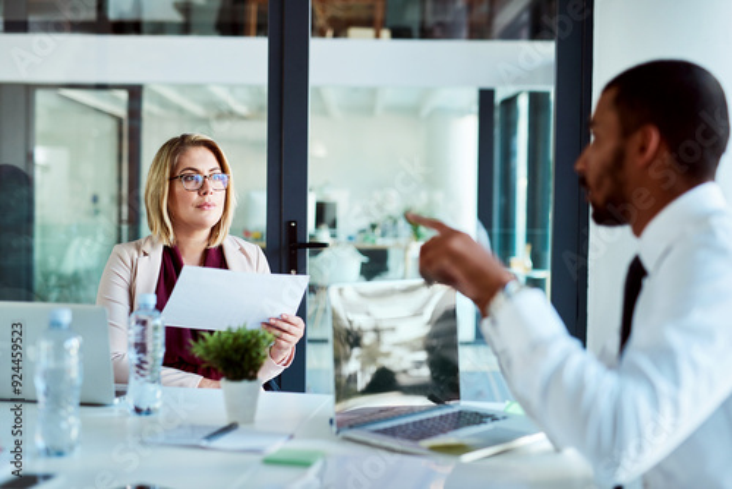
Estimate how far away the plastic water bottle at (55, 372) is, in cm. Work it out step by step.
Edge pixels: (62, 307), (54, 456)
True size across the line of sight: about 29.3 cm
Size in pixels = sqrt((62 - 54)^2 + (456 - 307)^2) = 149 px
Focal length: about 730 px
Depth = focal length * true size / size in pixels = 730 * 29.3 / 149 = 143.6 cm
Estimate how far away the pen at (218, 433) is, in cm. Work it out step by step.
Edge pixels: (202, 440), (238, 423)
True size across the line of sight: about 7.9 cm
Size in pixels = sqrt((238 - 202)^2 + (440 - 423)^2) = 40 px
Depth = focal length * true size / size in pixels = 730 * 7.9 / 40 = 144.2 cm
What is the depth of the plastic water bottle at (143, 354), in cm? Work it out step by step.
Edge pixels: (147, 293), (145, 415)
True size across the line of sight: about 28.4 cm
Size in pixels = sqrt((147 - 145)^2 + (415 - 293)^2) = 122 px
Depth = focal length * true size / size in pixels = 730 * 28.4 / 122 = 169.9 cm
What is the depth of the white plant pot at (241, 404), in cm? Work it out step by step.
Edge pixels: (242, 380), (241, 425)
True size across the line of sight: about 9.3 cm
Size in pixels = sqrt((242 - 241)^2 + (425 - 380)^2) = 45 px
Depth = focal length * true size / size in pixels = 730 * 9.3 / 45 = 150.9 cm
